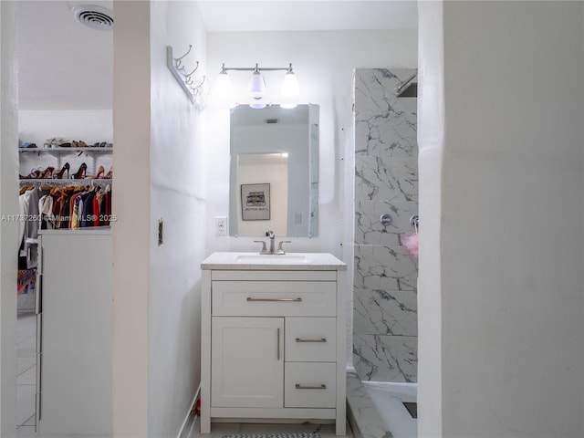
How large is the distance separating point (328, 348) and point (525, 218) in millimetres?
1365

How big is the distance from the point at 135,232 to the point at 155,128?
0.40m

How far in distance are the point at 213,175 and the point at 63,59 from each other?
5.86 ft

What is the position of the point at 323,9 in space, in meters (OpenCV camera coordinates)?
(0.21, -1.39, 2.09)

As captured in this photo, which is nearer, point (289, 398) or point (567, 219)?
point (567, 219)

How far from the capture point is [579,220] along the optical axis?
0.49 meters

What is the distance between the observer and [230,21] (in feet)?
7.14

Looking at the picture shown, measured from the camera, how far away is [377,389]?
2.04 m

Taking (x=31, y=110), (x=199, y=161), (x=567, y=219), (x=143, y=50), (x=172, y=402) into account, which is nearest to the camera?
(x=567, y=219)

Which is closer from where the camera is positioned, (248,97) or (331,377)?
(331,377)

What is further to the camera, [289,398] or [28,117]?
[28,117]

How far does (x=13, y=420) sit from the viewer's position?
0.59 m

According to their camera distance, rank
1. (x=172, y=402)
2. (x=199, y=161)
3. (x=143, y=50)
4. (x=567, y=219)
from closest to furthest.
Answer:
(x=567, y=219)
(x=143, y=50)
(x=172, y=402)
(x=199, y=161)

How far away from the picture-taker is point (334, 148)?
90.4 inches

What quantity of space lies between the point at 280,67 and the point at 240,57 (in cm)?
30

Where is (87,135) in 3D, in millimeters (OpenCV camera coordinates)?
(-2603, -1061, 4000)

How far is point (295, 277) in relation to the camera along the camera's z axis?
5.53ft

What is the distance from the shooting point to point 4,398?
21.8 inches

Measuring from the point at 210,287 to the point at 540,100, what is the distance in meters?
1.54

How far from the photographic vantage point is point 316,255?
2117 millimetres

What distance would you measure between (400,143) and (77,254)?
2.07 metres

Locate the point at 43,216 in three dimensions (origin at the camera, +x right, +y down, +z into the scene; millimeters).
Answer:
(-2598, -24, 3289)

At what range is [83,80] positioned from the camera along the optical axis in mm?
3141
